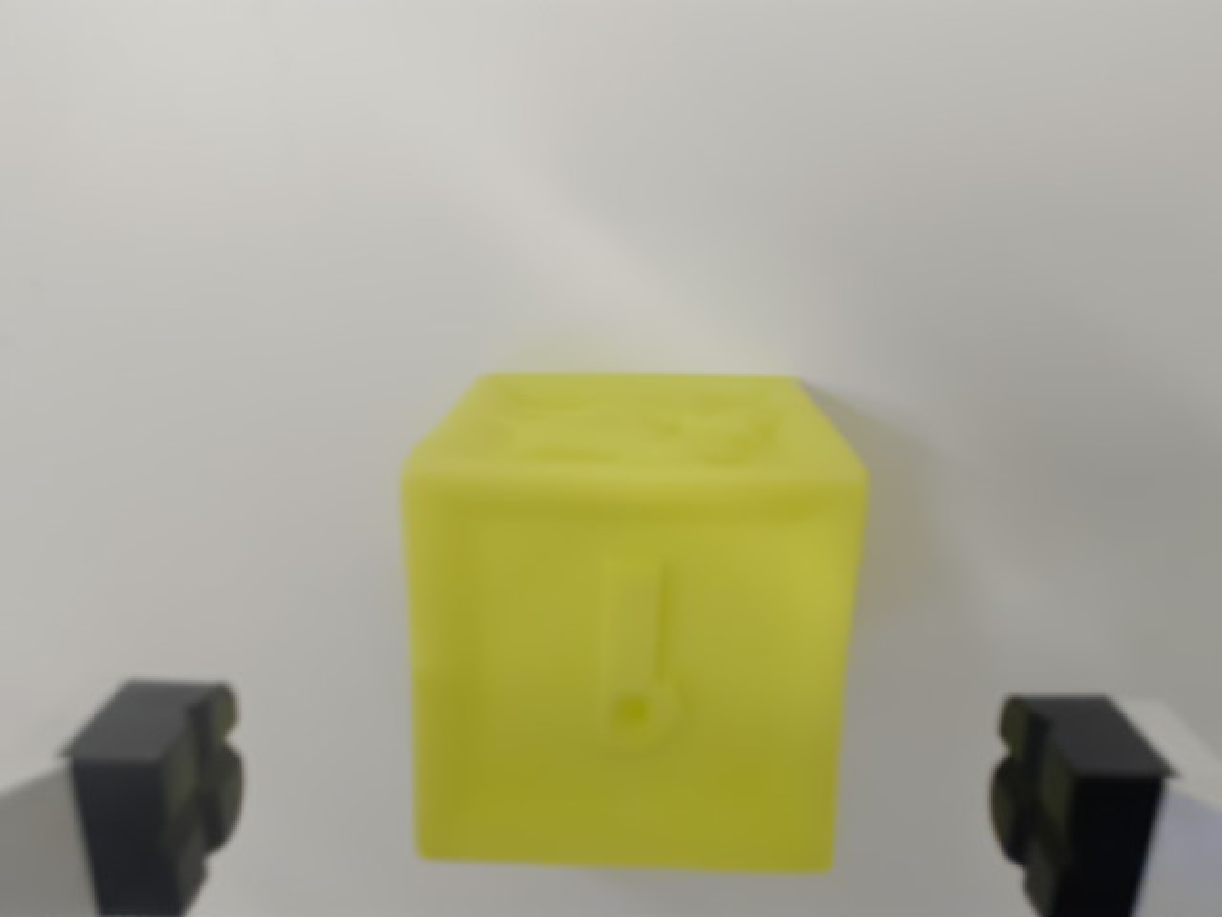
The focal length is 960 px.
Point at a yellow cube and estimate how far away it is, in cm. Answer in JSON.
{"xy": [634, 545], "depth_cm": 12.1}
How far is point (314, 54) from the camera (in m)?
0.150
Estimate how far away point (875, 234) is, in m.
0.159
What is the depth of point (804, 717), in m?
0.126
